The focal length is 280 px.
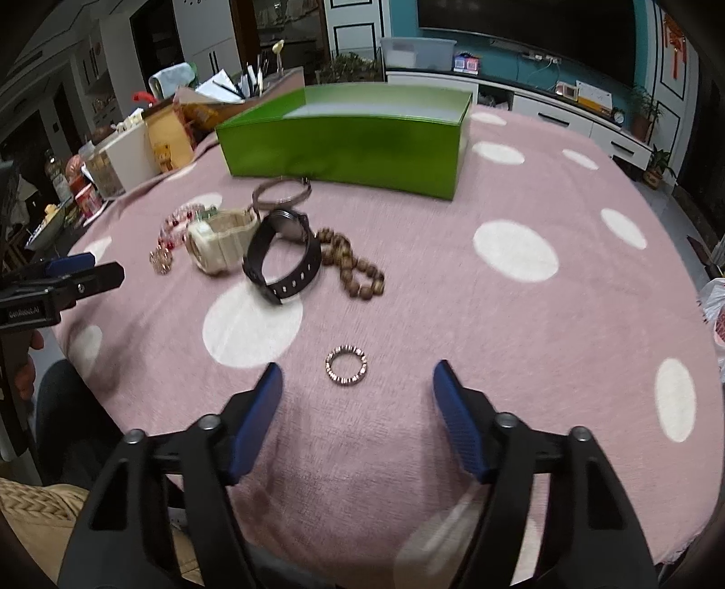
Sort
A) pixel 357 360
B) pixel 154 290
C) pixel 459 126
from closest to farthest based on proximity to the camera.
pixel 357 360 → pixel 459 126 → pixel 154 290

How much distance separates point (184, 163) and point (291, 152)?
11.14 inches

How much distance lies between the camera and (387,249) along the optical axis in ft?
0.652

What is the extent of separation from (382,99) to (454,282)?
334 mm

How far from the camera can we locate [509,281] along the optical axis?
0.170 m

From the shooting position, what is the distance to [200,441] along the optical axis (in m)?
0.062

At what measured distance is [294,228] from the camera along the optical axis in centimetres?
19.8

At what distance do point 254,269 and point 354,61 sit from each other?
206.2cm

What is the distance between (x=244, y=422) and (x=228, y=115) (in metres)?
0.595

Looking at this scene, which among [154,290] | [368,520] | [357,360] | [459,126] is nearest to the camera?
[368,520]

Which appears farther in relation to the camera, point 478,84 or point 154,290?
point 478,84

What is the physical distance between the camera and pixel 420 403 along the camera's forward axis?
128mm

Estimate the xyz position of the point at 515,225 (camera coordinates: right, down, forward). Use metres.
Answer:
(0.134, -0.059, 0.207)

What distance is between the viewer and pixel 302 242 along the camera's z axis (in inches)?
8.31

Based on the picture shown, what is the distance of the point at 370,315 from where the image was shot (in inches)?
6.46

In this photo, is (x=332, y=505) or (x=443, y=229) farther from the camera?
(x=443, y=229)

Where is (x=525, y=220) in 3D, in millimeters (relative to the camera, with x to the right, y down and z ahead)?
(148, -65, 211)

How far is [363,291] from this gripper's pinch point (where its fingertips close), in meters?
0.055

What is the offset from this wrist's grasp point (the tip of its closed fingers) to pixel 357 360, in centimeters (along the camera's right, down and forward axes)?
(-0.2, -0.1, 1.7)

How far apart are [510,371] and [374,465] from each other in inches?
3.40

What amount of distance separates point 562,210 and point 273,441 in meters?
0.313

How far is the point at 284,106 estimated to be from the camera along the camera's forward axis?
34.7 cm

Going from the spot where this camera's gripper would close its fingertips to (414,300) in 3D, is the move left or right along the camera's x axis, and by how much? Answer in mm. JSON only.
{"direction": "right", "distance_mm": 33}

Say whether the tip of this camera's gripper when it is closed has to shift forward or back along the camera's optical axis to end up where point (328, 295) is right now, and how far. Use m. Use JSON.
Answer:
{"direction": "forward", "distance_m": 0.047}

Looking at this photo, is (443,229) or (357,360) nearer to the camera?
(357,360)

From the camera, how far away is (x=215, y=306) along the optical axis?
0.179 metres

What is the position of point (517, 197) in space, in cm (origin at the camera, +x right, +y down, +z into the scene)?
(15.9, -9.7, 23.6)
